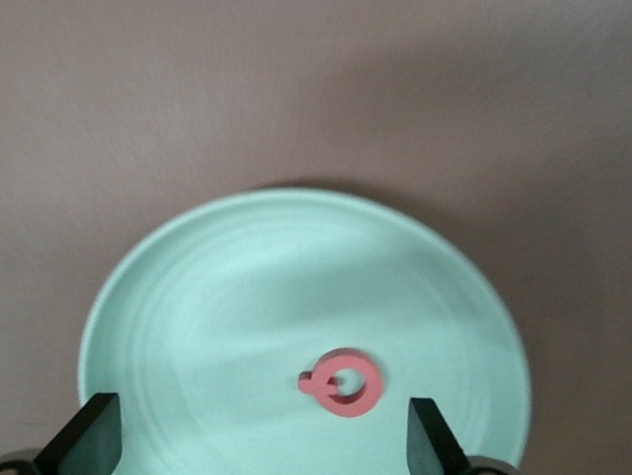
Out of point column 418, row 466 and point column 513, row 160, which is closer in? Point column 418, row 466
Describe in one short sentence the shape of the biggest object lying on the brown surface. It is round and flat, with a slightly raised rim.
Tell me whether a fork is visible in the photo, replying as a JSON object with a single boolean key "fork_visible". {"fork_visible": false}
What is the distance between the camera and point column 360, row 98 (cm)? Approximately 20.7 centimetres
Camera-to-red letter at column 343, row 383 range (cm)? Approximately 23.2 centimetres
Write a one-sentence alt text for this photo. A small pinkish-red ring-shaped piece with a short tail sits on a pale green plate between two dark gripper fingers.
